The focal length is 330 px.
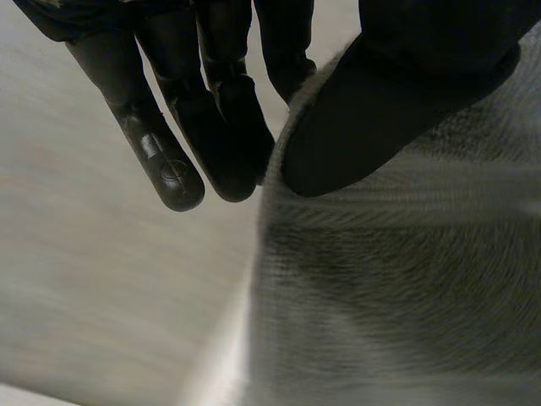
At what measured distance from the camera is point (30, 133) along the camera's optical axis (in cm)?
48.4

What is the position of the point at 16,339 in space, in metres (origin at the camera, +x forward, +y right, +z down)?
(0.503, -0.389, 0.205)

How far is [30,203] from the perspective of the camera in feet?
1.616

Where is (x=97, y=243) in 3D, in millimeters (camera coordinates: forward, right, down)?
(532, -280, 60)

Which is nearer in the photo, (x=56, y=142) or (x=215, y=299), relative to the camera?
(x=56, y=142)

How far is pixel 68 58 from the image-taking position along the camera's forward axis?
0.493 meters

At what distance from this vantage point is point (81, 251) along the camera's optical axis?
524mm

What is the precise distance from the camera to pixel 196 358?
23.90 inches

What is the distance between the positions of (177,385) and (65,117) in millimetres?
490

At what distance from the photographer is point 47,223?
1.653 ft

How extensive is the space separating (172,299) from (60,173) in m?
0.272

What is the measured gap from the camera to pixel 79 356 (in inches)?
21.11

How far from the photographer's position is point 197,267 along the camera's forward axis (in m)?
0.595

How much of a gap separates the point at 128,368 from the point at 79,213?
277 millimetres

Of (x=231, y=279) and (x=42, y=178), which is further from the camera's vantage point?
(x=231, y=279)

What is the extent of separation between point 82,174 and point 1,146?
0.357 ft

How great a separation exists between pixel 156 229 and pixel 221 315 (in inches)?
7.84

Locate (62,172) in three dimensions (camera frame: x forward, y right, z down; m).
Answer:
(0.504, -0.319, -0.050)

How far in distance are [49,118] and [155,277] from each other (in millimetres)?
295

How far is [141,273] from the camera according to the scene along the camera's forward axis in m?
0.560

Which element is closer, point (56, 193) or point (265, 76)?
point (56, 193)
